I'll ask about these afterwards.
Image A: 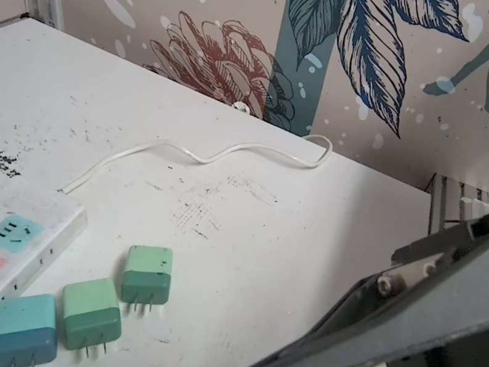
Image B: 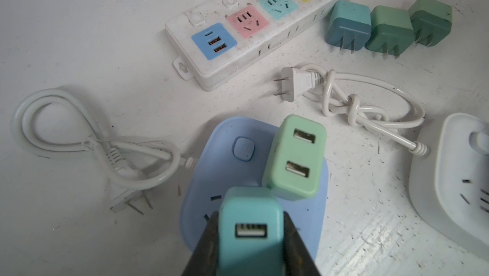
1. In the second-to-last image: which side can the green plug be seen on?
left
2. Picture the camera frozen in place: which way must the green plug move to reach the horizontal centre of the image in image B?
left
